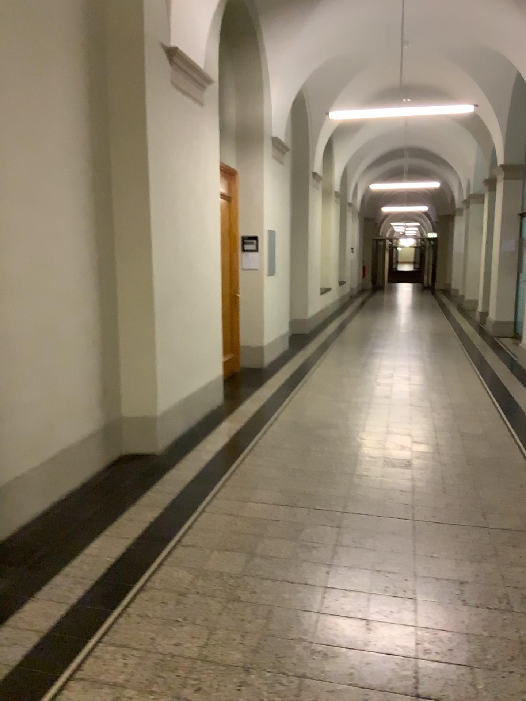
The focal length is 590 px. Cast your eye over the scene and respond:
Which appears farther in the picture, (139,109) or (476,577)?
(139,109)

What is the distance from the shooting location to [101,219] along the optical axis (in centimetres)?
408

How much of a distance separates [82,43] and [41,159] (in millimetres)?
964

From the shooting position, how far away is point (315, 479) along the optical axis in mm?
3932

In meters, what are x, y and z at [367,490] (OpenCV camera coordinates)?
(0.67, 0.94, 3.74)

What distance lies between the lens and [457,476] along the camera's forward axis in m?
3.94

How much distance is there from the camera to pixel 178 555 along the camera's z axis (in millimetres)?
2941

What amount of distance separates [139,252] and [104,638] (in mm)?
2677

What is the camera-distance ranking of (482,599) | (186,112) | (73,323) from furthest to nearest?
(186,112) > (73,323) > (482,599)

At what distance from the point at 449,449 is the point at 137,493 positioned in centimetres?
234

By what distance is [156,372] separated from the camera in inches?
177

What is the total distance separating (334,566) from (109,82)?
3.41m

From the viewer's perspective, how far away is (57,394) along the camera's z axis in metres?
3.59

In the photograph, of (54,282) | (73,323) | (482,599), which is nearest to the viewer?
(482,599)

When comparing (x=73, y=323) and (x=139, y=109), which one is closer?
(x=73, y=323)

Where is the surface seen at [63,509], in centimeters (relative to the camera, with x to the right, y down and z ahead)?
(-118, 99, 347)

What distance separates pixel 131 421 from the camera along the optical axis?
4.43 meters

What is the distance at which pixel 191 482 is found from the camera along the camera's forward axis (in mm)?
3895

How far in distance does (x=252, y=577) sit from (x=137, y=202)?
2.69m

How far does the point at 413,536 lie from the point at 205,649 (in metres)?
1.36

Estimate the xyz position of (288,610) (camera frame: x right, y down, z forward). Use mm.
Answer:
(110, 1143, 2500)

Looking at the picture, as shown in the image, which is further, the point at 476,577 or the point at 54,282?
the point at 54,282

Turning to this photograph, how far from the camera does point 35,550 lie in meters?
2.95
